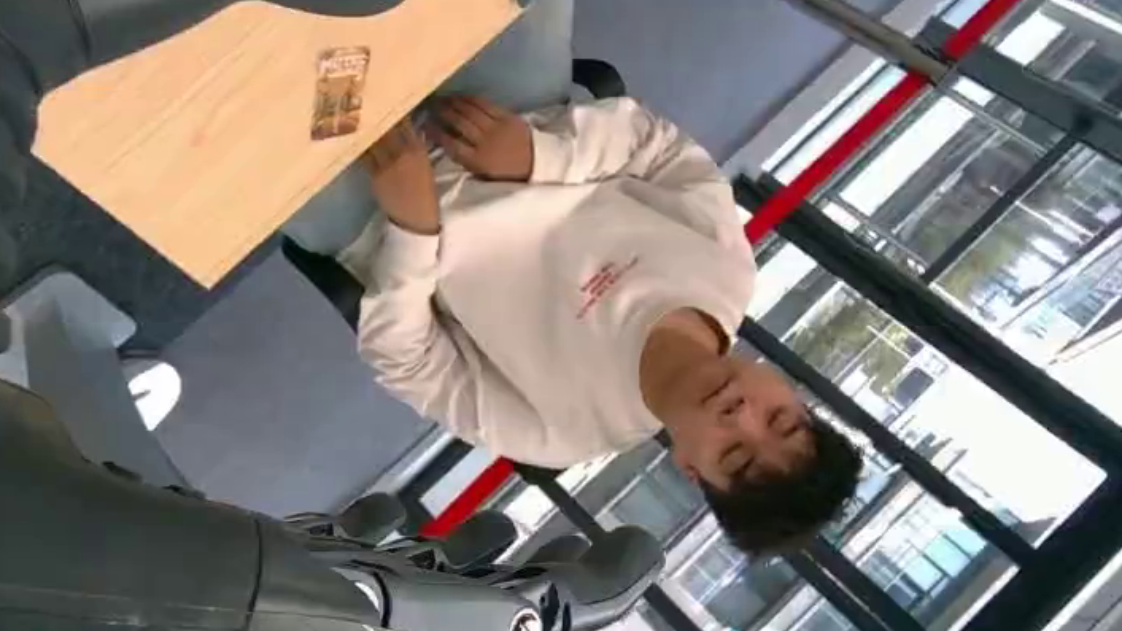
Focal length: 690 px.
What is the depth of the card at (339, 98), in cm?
62.8
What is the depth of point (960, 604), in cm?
288.4
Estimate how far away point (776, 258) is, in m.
3.570
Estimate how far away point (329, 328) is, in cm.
218.5
